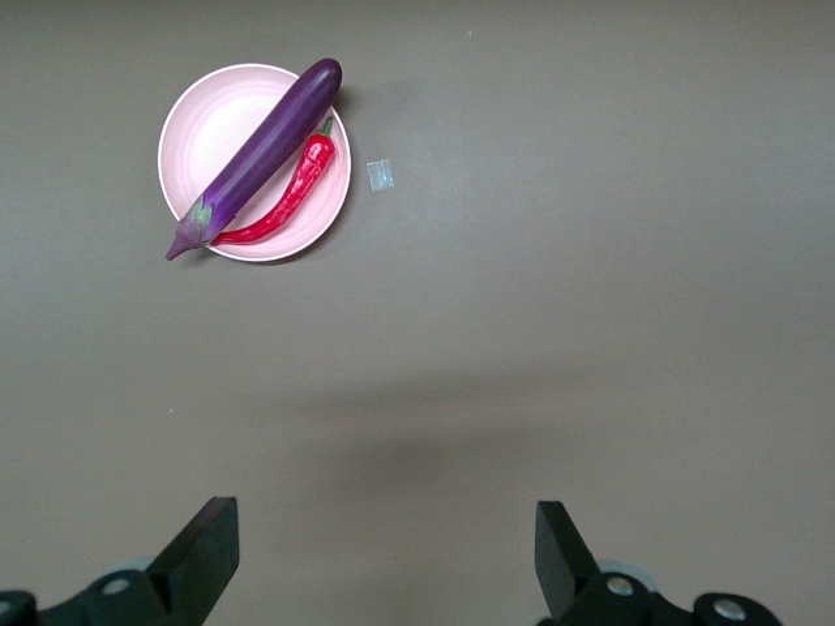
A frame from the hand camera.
to get centred horizontally in the frame, the pink plate at 218,111 needs to go right.
In the camera's frame, moving the pink plate at 218,111 to where the red chili pepper at 320,149 is takes 110 millimetres right, 45 millimetres down and 15 millimetres back.
